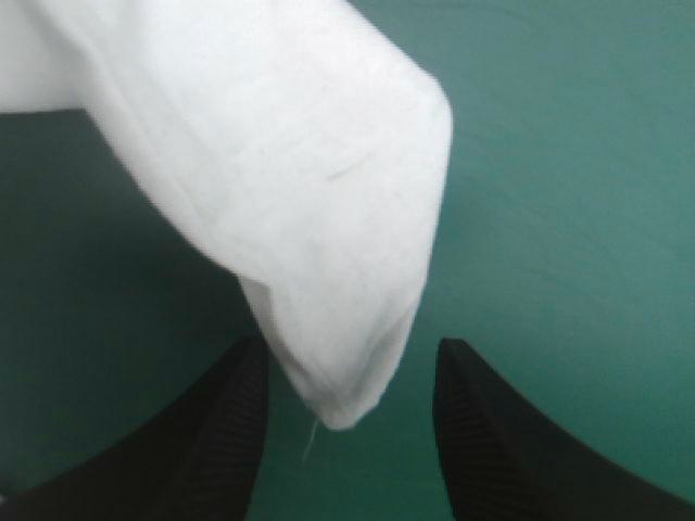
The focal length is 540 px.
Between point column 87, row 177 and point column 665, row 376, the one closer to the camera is point column 87, row 177.
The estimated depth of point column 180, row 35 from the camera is 11.5 cm.
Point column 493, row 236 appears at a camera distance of 14.9 cm.
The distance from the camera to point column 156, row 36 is 11.3 cm.
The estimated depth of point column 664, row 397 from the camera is 17.1 cm.
